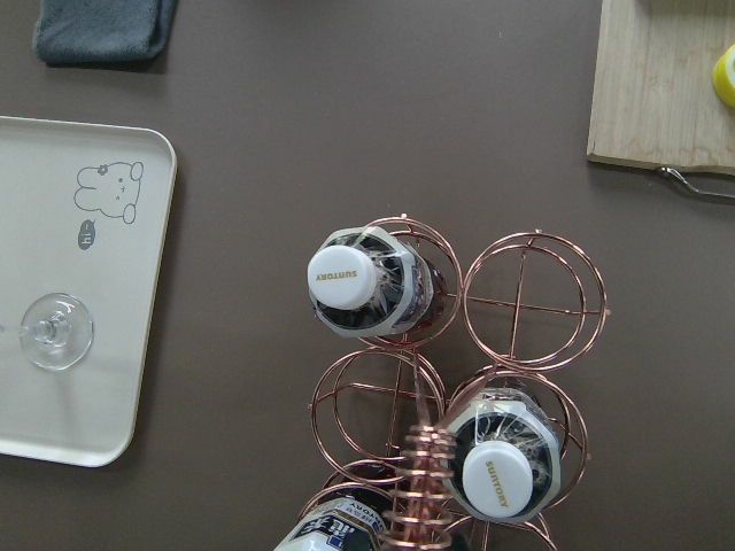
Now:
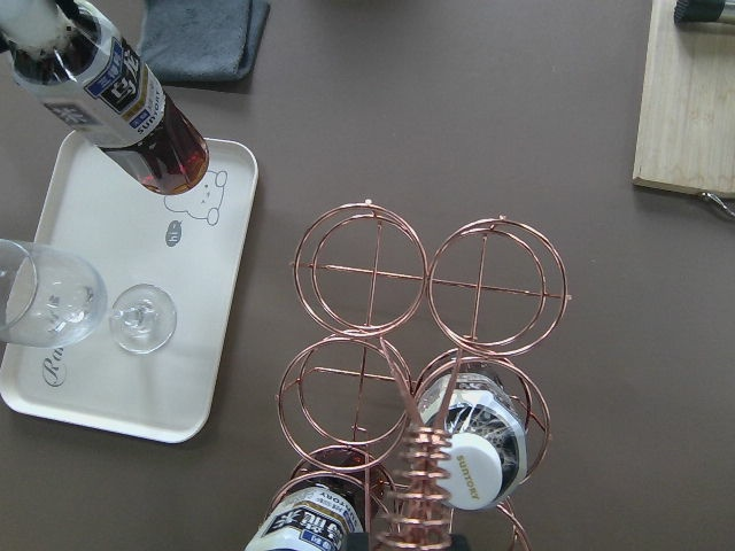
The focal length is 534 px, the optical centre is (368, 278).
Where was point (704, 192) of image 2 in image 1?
[663, 167]
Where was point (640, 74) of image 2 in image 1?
[593, 37]
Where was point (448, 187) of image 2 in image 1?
[387, 171]
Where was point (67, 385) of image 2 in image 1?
out of view
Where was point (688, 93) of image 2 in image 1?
[645, 57]
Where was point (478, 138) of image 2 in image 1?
[418, 115]
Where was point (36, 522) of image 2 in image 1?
out of view
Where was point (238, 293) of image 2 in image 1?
[160, 298]
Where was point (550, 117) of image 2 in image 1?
[497, 89]
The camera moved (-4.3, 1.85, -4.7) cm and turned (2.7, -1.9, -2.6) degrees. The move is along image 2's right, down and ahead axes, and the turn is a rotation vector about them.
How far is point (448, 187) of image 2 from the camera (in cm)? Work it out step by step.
Match in image 1: (387, 171)
Lens distortion: small
Without the rotation = (387, 171) rotated by (-2.7, 1.9, 2.6) degrees = (409, 198)
Parallax in x = 409 - 448 = -39 px
Pixels from centre = 409 - 368 = 41 px
Depth = (focal length · move right - pixels from centre · move ahead) / parallax = (534 · (-4.3) - 41 · (-4.7)) / (-39) = (-2296.2 - (-192.7)) / (-39) = -2103.5 / (-39) = 53.9 cm
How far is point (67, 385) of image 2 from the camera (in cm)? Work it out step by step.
Match in image 1: out of view, so can't triangulate
Depth ≈ 53.7 cm
